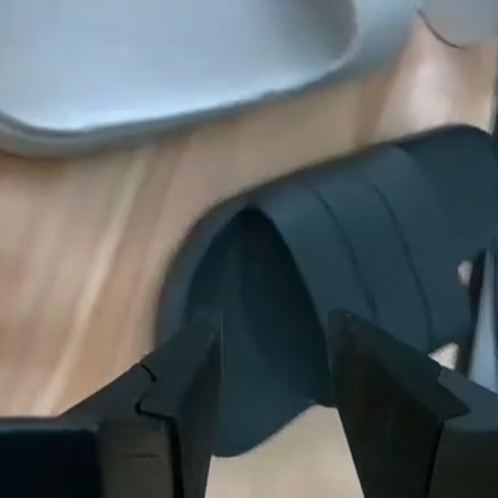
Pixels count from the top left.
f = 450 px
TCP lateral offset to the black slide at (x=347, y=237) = 3.0cm right.
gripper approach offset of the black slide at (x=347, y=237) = 6.8cm.
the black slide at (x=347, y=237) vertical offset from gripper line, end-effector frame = 0.2cm up.
